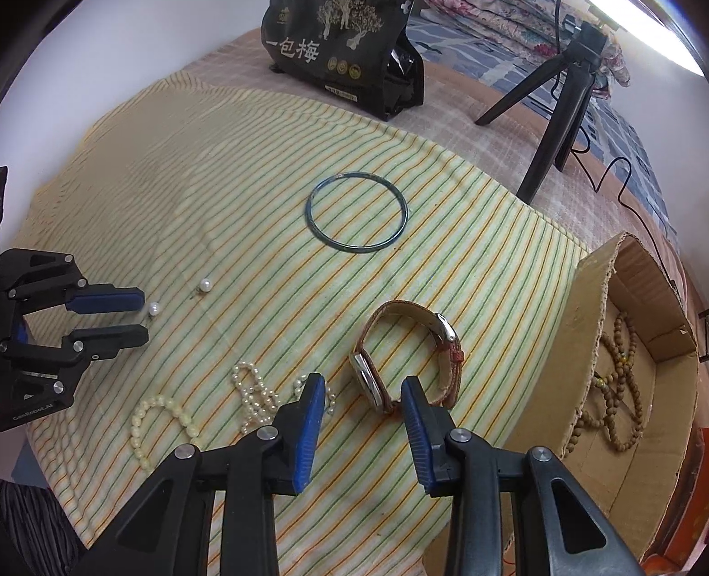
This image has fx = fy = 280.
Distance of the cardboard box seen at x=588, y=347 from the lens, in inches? 3.8 inches.
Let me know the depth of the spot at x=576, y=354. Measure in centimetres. 10.6 centimetres.
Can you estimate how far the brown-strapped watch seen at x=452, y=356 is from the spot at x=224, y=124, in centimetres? 29.0 centimetres.
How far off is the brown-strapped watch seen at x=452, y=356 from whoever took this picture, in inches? 5.1 inches.
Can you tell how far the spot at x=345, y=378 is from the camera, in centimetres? 14.3 centimetres.
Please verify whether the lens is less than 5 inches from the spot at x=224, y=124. No.
